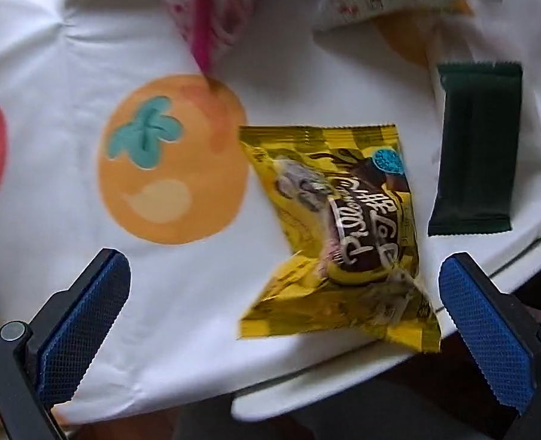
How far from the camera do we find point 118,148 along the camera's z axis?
205mm

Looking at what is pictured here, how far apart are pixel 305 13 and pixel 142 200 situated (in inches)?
6.11

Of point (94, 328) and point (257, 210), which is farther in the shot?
point (257, 210)

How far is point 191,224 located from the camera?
20.3 cm

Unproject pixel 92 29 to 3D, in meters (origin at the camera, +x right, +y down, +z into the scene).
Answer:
(-0.126, -0.125, 0.207)

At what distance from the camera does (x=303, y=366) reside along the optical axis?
188 mm

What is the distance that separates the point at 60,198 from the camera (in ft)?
0.67

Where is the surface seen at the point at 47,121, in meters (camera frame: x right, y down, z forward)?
(-0.151, -0.059, 0.209)

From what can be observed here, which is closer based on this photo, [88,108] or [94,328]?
[94,328]

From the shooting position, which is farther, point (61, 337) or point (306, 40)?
point (306, 40)

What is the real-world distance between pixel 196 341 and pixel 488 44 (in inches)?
10.16

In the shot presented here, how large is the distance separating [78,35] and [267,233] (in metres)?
0.19

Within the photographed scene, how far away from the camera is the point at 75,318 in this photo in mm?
80

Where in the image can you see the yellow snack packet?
[337, 233]

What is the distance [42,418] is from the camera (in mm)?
50

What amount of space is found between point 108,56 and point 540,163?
28.9 cm

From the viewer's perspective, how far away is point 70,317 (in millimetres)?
79

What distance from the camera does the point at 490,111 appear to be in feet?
0.53
